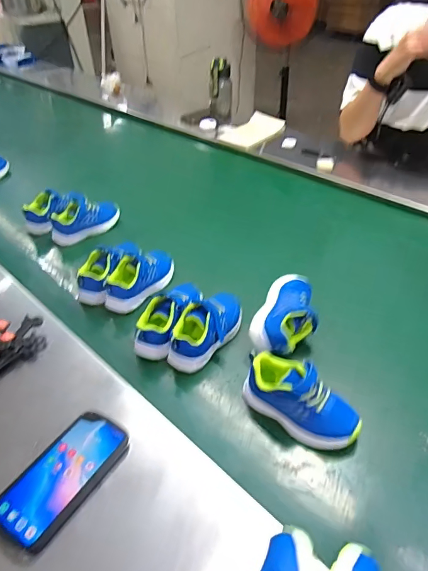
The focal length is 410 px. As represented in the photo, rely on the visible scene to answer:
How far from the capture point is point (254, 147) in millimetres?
1263

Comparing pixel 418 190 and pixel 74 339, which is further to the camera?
pixel 418 190

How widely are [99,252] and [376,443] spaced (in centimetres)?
55.7

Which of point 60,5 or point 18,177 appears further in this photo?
point 60,5

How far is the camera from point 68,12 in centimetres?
240.4

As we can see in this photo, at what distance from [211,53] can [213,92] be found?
4.658 ft

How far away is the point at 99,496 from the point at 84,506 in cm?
1.9

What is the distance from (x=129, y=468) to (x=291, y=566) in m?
0.24

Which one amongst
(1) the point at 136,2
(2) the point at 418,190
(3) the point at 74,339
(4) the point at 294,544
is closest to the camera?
(4) the point at 294,544

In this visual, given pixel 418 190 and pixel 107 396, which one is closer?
pixel 107 396

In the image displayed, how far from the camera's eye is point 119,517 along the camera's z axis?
0.47m

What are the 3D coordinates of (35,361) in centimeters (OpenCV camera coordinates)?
(-27.4, 11.7, 63.8)

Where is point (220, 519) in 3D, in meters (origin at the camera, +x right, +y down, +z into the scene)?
(0.007, 0.260, 0.461)

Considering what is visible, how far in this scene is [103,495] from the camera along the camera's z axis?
48.2cm

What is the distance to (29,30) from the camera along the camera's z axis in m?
2.29

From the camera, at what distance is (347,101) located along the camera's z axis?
3.765 ft

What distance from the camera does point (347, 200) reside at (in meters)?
1.04

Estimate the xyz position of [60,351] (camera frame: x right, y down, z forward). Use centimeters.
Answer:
(-23.8, 10.3, 64.4)

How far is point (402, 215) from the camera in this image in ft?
3.13

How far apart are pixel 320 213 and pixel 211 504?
730mm

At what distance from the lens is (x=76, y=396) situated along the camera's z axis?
568 mm

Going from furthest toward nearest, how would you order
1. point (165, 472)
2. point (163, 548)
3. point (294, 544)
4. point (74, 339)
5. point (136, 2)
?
point (136, 2) → point (74, 339) → point (165, 472) → point (163, 548) → point (294, 544)

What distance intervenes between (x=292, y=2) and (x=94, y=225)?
2135 millimetres
